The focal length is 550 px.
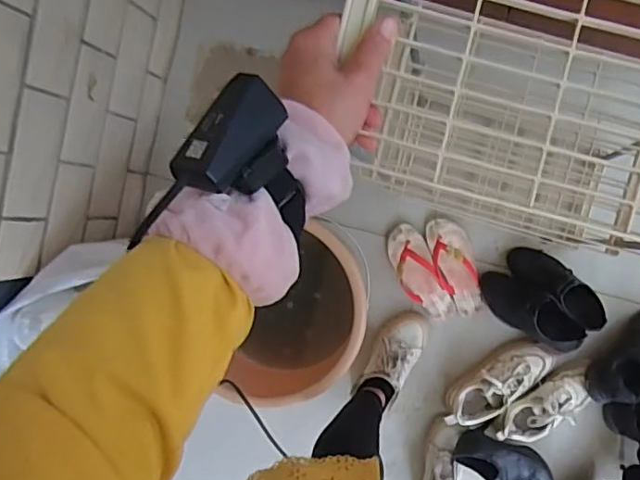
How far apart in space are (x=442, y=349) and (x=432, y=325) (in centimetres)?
6.3

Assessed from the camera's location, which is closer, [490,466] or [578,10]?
[578,10]

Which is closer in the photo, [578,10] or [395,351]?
[578,10]

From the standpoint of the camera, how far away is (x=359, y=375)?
1215 millimetres

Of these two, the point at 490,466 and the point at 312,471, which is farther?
the point at 490,466

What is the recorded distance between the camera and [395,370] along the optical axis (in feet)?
3.70

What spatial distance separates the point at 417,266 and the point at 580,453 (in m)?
0.58

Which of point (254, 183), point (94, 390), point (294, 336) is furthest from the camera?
point (294, 336)

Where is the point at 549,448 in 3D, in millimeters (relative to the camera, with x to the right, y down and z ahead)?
(509, 465, 1124)

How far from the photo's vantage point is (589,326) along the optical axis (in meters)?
1.03

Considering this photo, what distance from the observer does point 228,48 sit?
135.0 cm

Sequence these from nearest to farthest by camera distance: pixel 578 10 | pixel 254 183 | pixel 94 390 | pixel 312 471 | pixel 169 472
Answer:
1. pixel 94 390
2. pixel 169 472
3. pixel 254 183
4. pixel 578 10
5. pixel 312 471

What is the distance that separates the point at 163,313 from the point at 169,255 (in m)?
0.04

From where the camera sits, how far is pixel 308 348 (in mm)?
1087

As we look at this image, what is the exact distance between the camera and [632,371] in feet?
3.40

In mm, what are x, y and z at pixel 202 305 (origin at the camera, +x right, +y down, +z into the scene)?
(-61, 36, 310)

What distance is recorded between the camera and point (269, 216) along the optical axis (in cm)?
33.7

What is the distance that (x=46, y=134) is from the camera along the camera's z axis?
1.07 meters

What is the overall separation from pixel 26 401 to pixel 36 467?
33mm

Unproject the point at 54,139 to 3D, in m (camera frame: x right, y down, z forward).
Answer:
(-0.456, -0.174, 1.093)

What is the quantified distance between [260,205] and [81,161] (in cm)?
95.6

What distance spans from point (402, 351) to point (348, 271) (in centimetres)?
34.5

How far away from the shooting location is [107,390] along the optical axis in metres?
0.27
